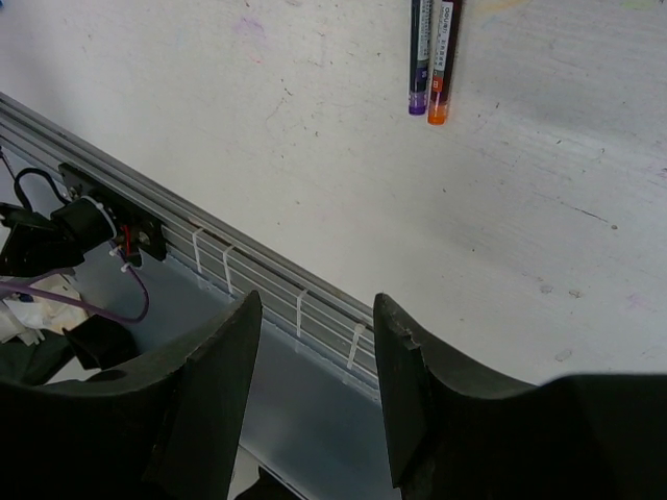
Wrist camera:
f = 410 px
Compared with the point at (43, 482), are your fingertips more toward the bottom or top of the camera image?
Top
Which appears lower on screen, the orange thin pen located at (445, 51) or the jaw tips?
The jaw tips
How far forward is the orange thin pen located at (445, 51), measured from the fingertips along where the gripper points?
119 mm
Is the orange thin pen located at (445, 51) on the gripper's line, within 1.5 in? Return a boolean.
False
